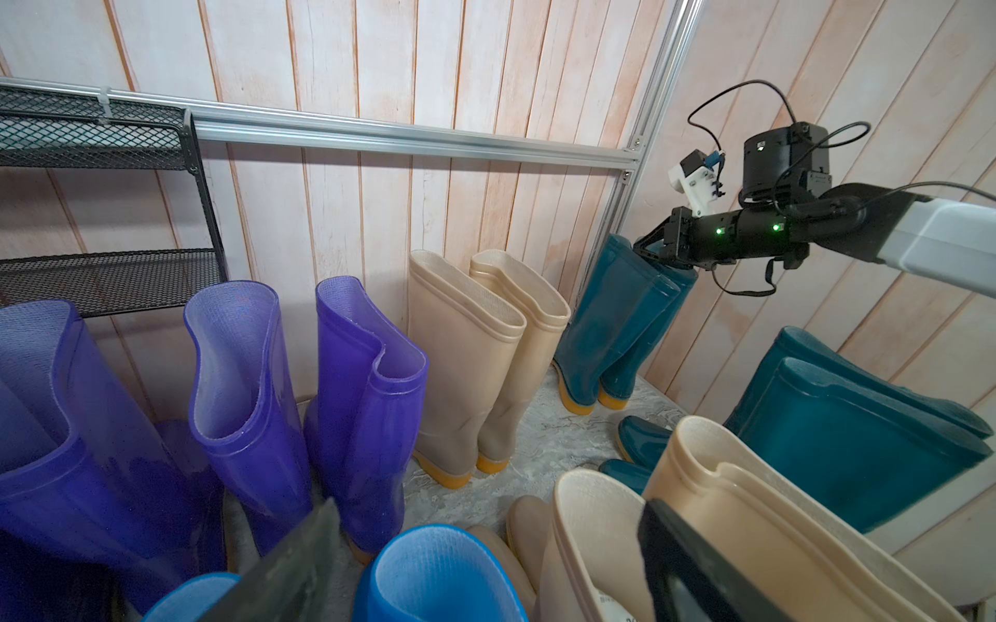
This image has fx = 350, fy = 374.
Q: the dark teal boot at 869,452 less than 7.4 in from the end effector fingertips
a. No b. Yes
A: a. No
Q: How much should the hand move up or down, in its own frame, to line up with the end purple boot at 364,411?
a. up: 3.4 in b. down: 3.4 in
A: b. down: 3.4 in
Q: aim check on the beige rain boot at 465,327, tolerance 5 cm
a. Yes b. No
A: b. No
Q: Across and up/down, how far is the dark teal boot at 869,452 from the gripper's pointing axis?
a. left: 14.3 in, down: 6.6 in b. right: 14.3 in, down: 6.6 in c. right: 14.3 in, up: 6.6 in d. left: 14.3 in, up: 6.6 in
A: b. right: 14.3 in, down: 6.6 in
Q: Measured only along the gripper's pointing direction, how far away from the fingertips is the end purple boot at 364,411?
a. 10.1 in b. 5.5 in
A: b. 5.5 in
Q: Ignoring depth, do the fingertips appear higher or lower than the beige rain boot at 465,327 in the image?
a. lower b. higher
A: a. lower
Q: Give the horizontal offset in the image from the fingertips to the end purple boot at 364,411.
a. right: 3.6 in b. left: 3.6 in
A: b. left: 3.6 in
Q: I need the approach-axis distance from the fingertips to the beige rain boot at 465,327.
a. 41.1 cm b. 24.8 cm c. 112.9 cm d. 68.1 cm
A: b. 24.8 cm
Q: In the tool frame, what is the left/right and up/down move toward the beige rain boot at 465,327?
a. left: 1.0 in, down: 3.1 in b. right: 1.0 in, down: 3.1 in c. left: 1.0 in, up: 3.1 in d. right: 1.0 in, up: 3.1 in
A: a. left: 1.0 in, down: 3.1 in
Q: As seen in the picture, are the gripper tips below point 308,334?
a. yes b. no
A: a. yes
